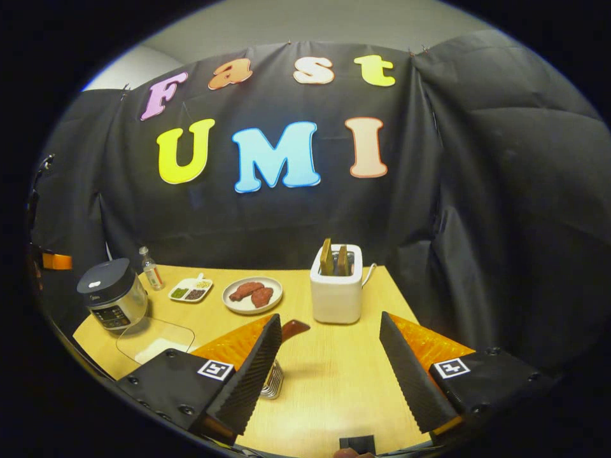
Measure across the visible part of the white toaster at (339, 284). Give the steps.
Physical size ≈ 11.5 cm
Endpoints: (310, 284), (361, 284)
Size in pixels = 361 − 310 = 51 px
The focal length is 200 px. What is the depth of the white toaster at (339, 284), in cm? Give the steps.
Distance from the camera = focal length × physical size ÷ size in pixels = 200 × 11.5 ÷ 51 = 45.1 cm
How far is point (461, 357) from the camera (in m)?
0.063
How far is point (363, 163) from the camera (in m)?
0.818
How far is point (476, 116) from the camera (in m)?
0.498
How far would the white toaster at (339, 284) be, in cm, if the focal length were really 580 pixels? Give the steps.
Distance from the camera = focal length × physical size ÷ size in pixels = 580 × 11.5 ÷ 51 = 130.8 cm
